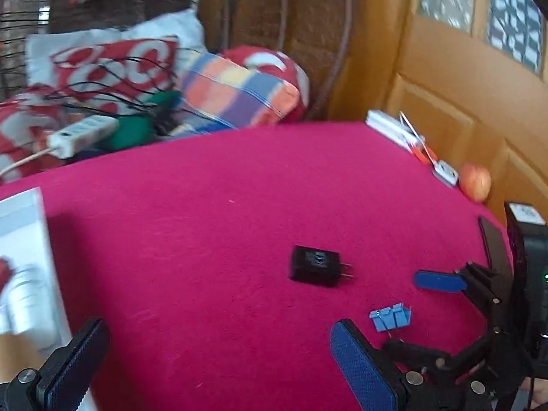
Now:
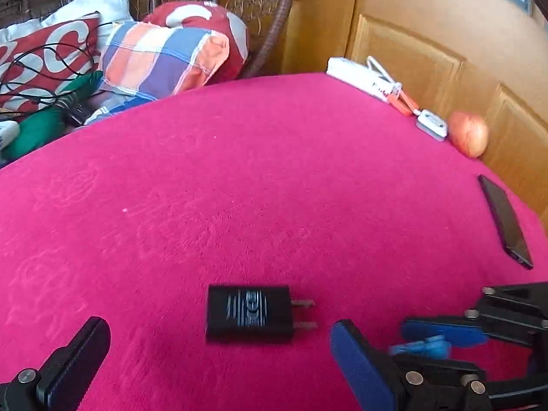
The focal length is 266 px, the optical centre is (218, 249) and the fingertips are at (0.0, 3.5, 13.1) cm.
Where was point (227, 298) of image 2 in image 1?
[305, 252]
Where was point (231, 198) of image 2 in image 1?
[300, 206]
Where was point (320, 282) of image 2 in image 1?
[354, 260]
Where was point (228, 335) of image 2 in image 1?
[302, 275]
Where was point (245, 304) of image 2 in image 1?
[315, 256]
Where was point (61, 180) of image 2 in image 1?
[175, 173]
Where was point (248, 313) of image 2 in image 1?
[317, 261]
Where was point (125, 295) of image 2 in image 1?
[238, 249]
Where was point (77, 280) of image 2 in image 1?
[201, 237]
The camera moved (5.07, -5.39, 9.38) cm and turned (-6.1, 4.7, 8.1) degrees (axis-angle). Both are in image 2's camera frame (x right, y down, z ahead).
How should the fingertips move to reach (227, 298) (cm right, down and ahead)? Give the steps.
Match in image 1: (305, 252)
Lens distortion: small
With the camera's turn undone = (305, 252) rotated by (6.1, -4.7, -8.1) degrees = (280, 213)
Parallax in y = 213 − 298 = -85 px
Pixels from centre = 213 − 249 = -36 px
Depth = (focal length × move down − pixels from centre × move ahead) ÷ parallax = (266 × (-5.39) − (-36) × 9.38) ÷ (-85) = (-1433.74 − (-337.68)) ÷ (-85) = -1096.06 ÷ (-85) = 12.9 cm
Right of the camera = (x − centre x) × depth ÷ focal length = (227 − 218) × 12.9 ÷ 266 = 0.4 cm
Down from the camera = (y − centre y) × depth ÷ focal length = (298 − 249) × 12.9 ÷ 266 = 2.4 cm
From the fingertips = (right, down, depth) − fingertips = (0.4, 2.4, 12.9) − (0.0, 3.5, 13.1) = (0.4, -1.1, -0.2) cm
Between the fingers? maybe
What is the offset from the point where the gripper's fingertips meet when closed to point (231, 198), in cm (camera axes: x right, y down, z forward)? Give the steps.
Match in image 1: (300, 206)
Lens distortion: too large to triangulate
Depth ≈ 19.7 cm
Right of the camera = (x − centre x) × depth ÷ focal length = (231 − 218) × 19.7 ÷ 266 = 1.0 cm
Down from the camera = (y − centre y) × depth ÷ focal length = (198 − 249) × 19.7 ÷ 266 = -3.8 cm
From the fingertips = (right, down, depth) − fingertips = (1.0, -3.8, 19.7) − (0.0, 3.5, 13.1) = (1.0, -7.3, 6.6) cm
Between the fingers? no
